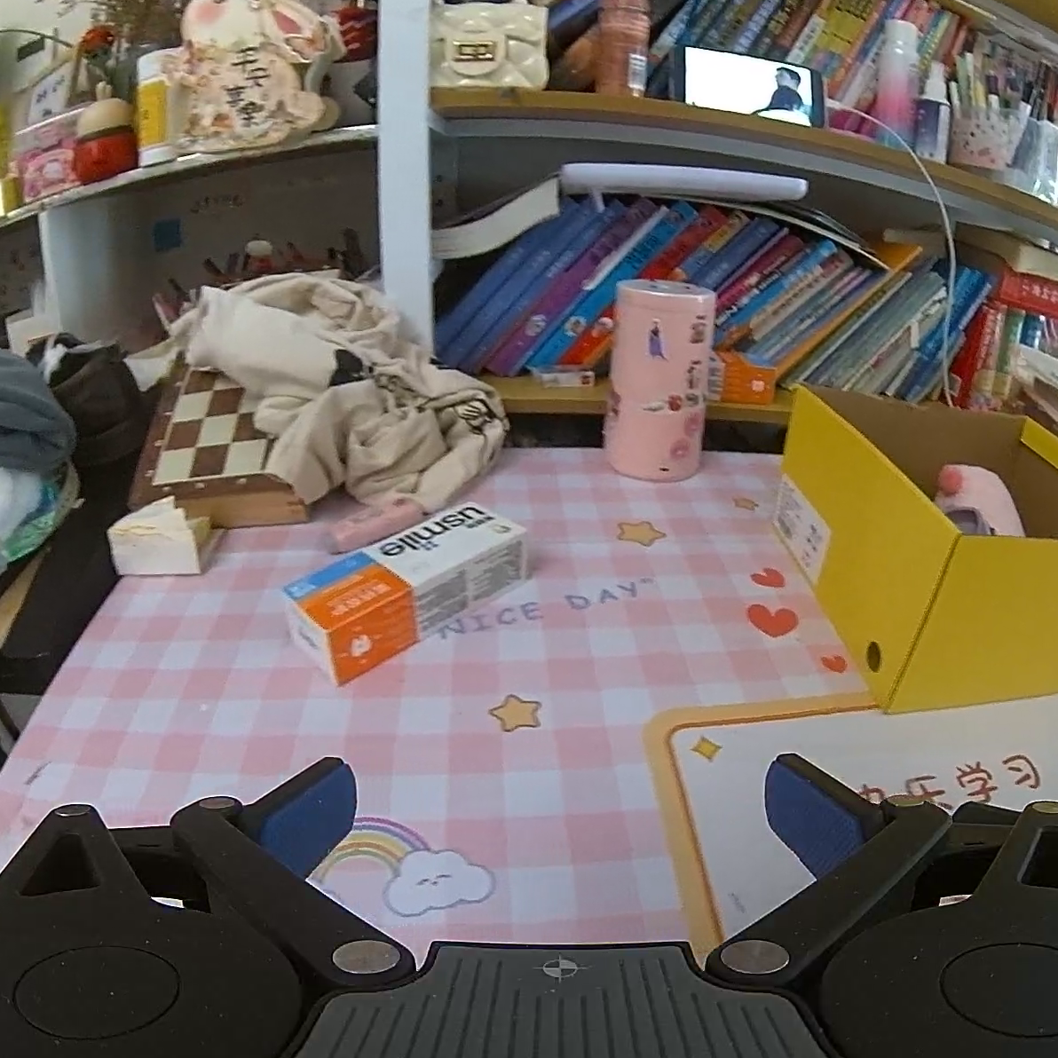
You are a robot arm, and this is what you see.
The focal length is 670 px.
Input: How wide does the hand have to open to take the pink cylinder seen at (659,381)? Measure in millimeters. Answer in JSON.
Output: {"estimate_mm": 84}
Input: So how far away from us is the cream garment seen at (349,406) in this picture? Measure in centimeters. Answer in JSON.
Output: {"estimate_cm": 47.5}
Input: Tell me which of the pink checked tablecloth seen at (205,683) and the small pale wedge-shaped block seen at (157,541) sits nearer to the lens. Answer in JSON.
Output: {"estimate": "pink checked tablecloth"}
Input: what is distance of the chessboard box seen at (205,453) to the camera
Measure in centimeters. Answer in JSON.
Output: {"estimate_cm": 45.9}
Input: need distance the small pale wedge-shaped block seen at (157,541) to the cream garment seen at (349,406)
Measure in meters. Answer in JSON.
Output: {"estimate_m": 0.178}
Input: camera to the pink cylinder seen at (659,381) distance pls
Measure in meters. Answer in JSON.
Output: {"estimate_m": 0.514}
